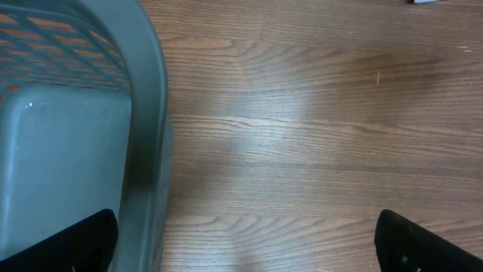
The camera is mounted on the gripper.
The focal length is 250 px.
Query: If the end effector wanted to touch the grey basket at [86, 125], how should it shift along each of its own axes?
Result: The hand-frame displacement from the fingertips to the grey basket at [86, 125] is 23.1 cm left, 7.1 cm down and 25.9 cm forward.
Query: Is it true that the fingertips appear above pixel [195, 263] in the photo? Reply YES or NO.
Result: YES.
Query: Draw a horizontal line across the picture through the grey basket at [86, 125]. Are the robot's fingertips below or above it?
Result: The robot's fingertips appear below the grey basket at [86, 125] in the picture.
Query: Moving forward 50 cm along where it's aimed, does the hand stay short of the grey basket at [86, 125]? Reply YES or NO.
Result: NO
